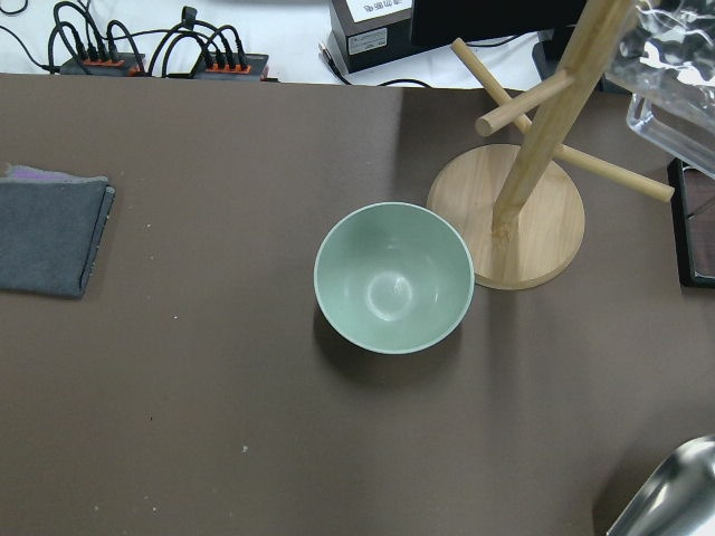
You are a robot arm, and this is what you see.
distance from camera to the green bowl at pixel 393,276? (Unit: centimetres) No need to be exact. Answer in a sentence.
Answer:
The depth at the green bowl at pixel 393,276 is 48 centimeters.
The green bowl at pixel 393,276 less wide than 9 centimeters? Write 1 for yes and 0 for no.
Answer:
0
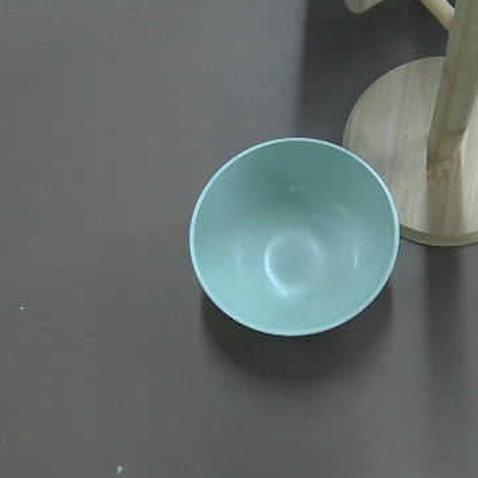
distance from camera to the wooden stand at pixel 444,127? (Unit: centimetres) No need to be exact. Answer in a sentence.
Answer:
The depth at the wooden stand at pixel 444,127 is 41 centimeters.
